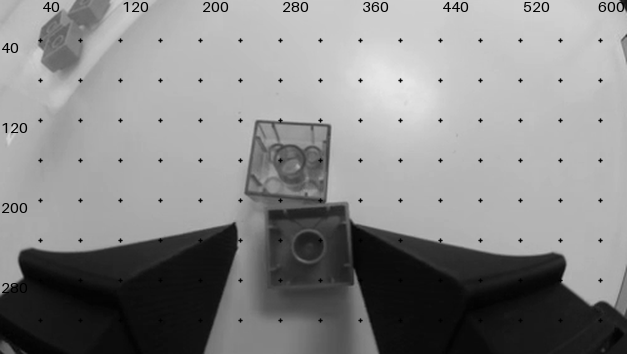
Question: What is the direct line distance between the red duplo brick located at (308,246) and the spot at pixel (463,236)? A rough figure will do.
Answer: approximately 8 centimetres

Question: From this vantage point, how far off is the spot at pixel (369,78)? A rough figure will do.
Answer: approximately 14 centimetres

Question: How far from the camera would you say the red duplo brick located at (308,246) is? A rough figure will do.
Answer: approximately 11 centimetres

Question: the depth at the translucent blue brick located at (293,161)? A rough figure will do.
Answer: approximately 11 centimetres

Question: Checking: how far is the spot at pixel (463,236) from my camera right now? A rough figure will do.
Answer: approximately 12 centimetres

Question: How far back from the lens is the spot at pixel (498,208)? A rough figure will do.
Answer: approximately 13 centimetres

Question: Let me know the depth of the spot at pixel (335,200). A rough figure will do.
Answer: approximately 13 centimetres

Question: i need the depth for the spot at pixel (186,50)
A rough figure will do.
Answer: approximately 15 centimetres

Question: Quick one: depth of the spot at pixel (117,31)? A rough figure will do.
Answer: approximately 16 centimetres

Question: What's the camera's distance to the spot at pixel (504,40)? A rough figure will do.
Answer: approximately 15 centimetres

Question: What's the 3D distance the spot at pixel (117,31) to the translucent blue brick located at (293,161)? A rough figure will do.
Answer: approximately 19 centimetres

